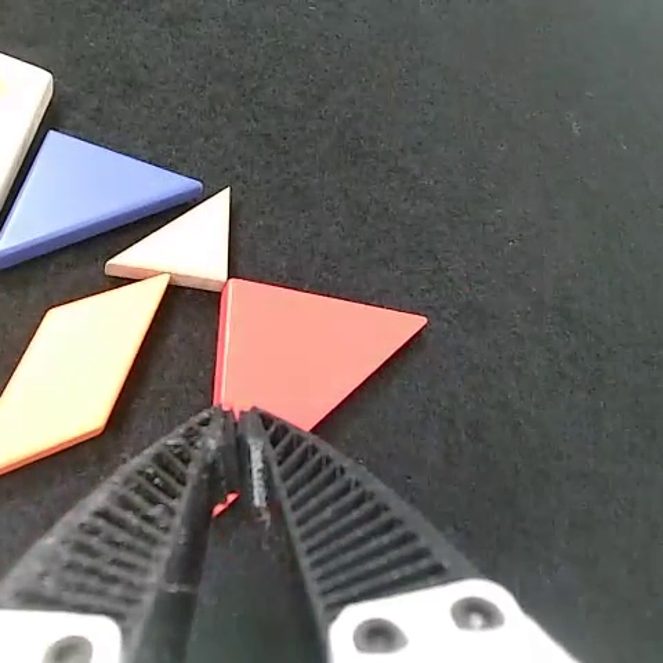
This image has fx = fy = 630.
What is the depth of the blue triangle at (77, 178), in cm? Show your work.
Actual span ≈ 3.2 cm
Endpoints: (61, 133), (98, 234)
Apparent span = √((98 − 61)² + (234 − 133)²) = 108 px
Depth = focal length × actual span ÷ apparent span = 630 × 3.2 ÷ 108 = 18.7 cm
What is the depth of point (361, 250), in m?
0.208
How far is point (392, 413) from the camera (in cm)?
18.9
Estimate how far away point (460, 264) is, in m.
0.221
